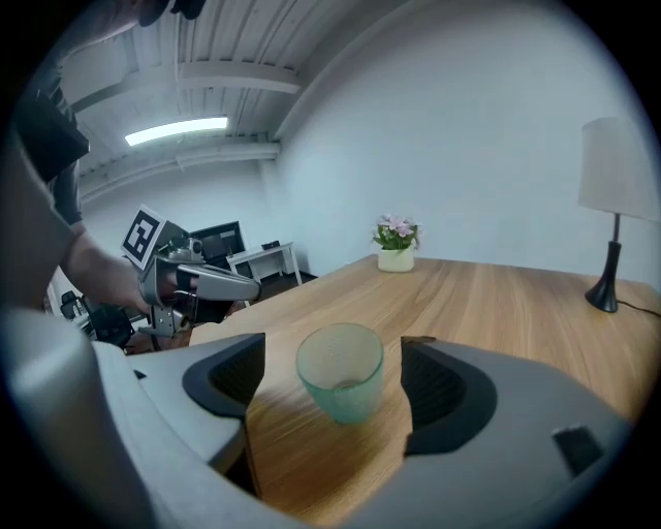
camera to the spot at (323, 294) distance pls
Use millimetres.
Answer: about 411 mm
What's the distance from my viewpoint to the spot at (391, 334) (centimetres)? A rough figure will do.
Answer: about 22 cm
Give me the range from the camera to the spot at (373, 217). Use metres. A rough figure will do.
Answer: about 1.21 m
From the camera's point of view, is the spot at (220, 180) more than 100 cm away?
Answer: yep
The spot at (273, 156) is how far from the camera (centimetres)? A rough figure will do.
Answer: about 214 cm
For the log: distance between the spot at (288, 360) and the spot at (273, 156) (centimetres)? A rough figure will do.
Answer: about 279 cm
